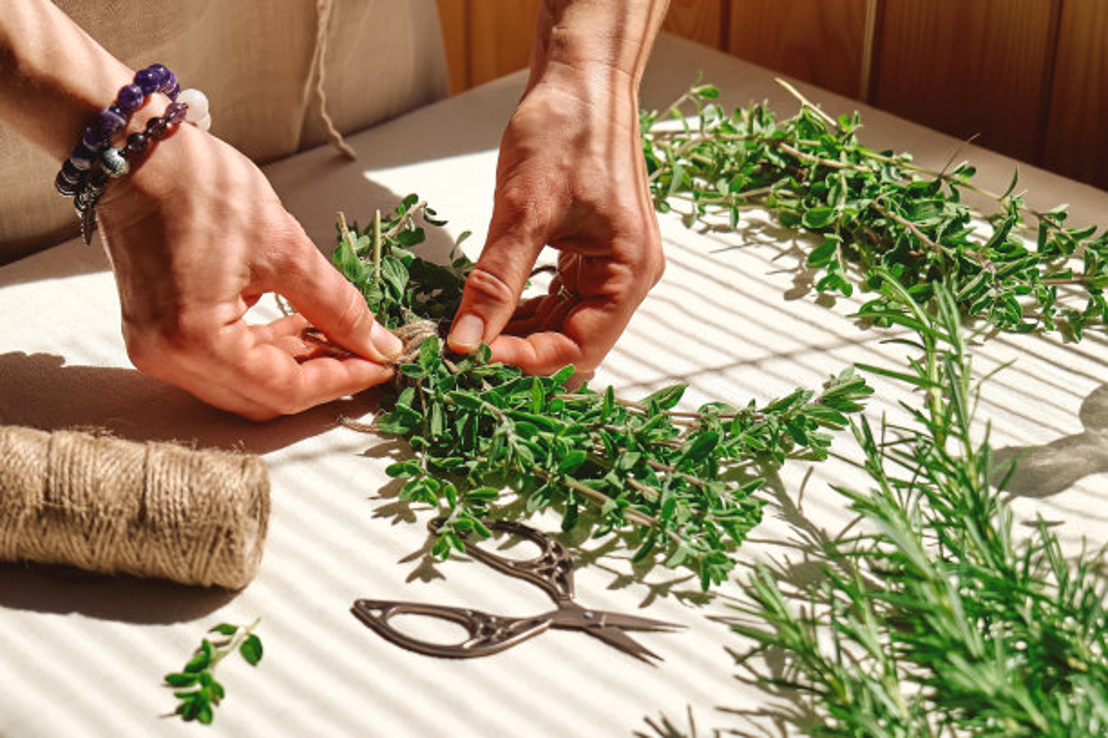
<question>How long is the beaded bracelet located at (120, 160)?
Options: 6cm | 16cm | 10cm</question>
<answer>6cm</answer>
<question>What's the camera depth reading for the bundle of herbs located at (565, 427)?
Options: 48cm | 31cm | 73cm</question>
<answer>73cm</answer>
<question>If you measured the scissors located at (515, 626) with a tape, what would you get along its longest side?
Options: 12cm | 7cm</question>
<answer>12cm</answer>
